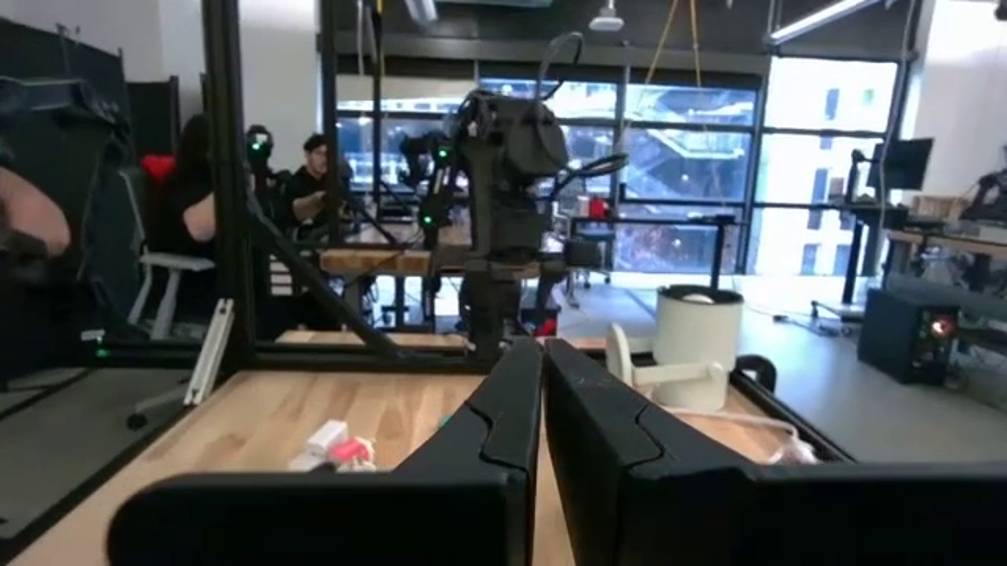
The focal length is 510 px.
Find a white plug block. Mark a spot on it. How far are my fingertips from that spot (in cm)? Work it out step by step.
Where the fingertips would meet: pixel (550, 365), depth ≈ 10.9 cm
White plug block: pixel (331, 434), depth ≈ 50.3 cm
Ahead = object depth − fingertip depth = 50.3 − 10.9 = 39.4 cm
Right of the fingertips ≈ -17.8 cm
Down from the fingertips ≈ 13.5 cm
Distance = √(ahead² + right² + down²) = √(39.4² + (-17.8)² + 13.5²) = 45.3 cm
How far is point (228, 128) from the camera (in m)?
0.675
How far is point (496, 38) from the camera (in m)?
4.070
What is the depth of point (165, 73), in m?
3.257
